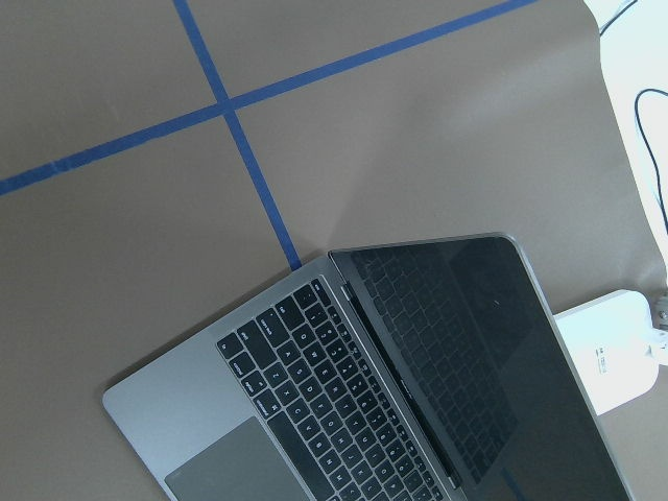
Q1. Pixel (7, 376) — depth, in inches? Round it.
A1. 14

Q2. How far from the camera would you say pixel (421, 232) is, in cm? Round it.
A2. 46

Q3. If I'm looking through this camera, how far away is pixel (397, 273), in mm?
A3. 355

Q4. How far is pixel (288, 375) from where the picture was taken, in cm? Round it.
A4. 42

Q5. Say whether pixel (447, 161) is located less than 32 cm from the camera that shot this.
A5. Nope

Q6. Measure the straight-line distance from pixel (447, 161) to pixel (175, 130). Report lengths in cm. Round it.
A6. 25

